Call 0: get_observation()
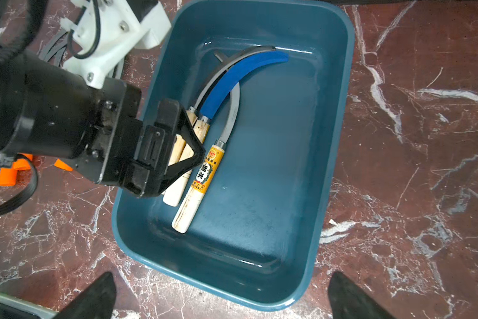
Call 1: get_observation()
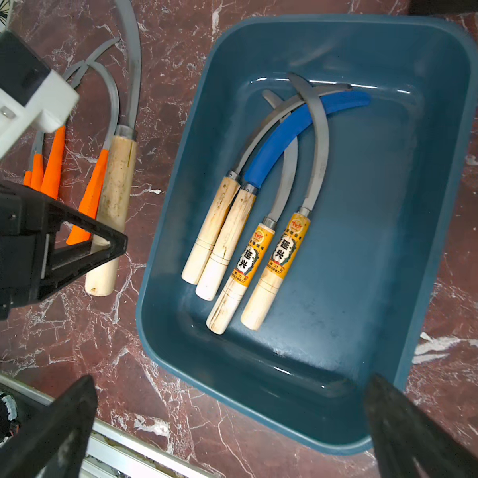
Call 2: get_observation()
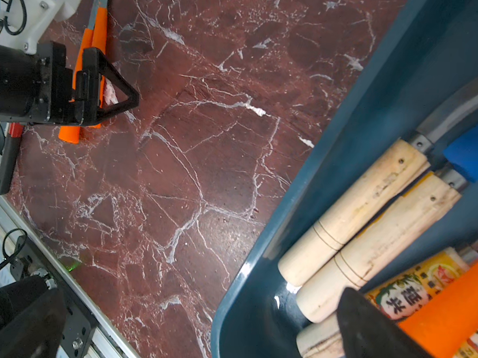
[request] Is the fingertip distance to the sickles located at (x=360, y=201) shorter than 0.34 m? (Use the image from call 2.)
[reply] yes
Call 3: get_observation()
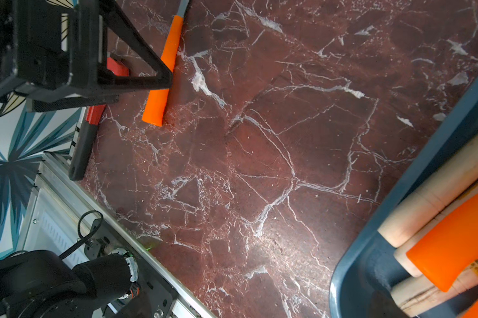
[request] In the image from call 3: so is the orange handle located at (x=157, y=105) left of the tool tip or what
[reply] yes
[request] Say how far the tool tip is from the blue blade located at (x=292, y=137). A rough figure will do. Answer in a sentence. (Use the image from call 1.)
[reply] From the end effector fingertips to the blue blade located at (x=292, y=137) it is 0.28 m.
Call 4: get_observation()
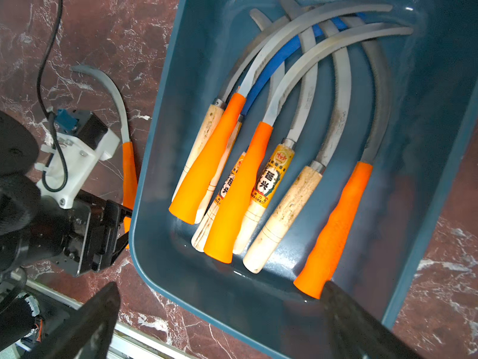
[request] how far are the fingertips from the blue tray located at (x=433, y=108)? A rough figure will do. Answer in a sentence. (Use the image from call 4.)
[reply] Measured at the fingertips, my distance to the blue tray located at (x=433, y=108) is 0.22 m.
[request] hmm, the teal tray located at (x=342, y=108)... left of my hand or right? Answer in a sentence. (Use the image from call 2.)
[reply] Relative to my fingers, the teal tray located at (x=342, y=108) is on my right.
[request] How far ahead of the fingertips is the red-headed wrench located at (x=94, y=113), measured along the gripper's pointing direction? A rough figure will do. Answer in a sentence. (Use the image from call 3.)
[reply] The forward offset of the red-headed wrench located at (x=94, y=113) from the gripper's fingertips along the gripper's pointing direction is 0.31 m.
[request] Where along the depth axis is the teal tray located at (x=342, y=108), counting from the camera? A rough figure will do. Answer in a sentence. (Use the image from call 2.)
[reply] The teal tray located at (x=342, y=108) is at a depth of 0.15 m.
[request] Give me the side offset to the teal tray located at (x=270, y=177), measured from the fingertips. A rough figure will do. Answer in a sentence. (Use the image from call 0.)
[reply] The lateral move that lines the hand up with the teal tray located at (x=270, y=177) is 0.07 m to the right.
